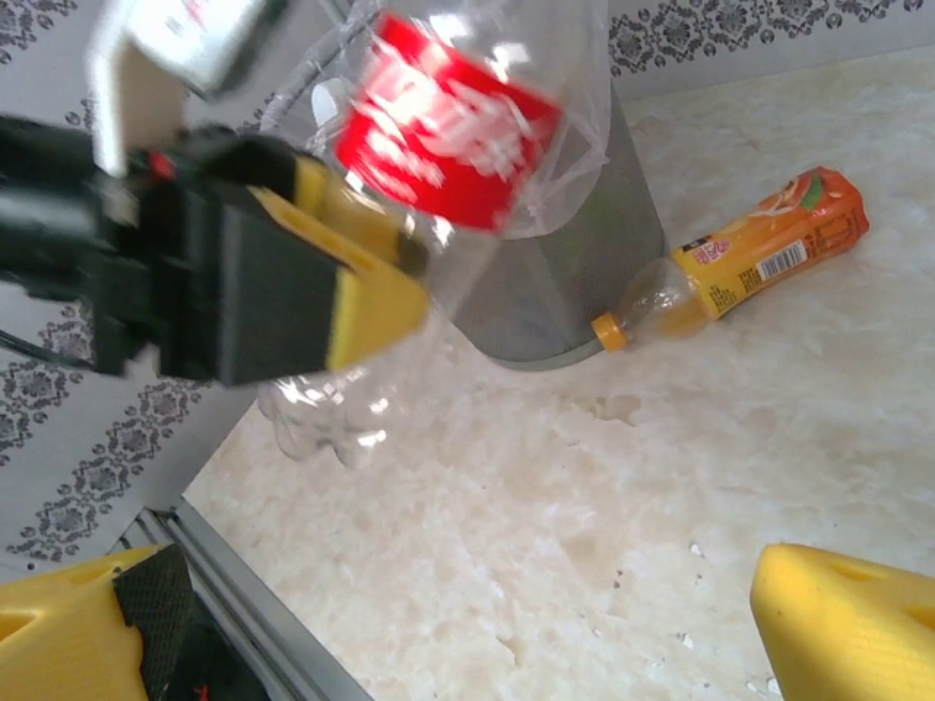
<question>Which side, left or right, should the arm veer to avoid clipping the orange bottle at (767, 256)?</question>
<answer>Left.</answer>
<question>If the camera rolled a half turn around its lens axis, which side of the image would the orange bottle at (767, 256) be on, left or right?</question>
<answer>Left.</answer>
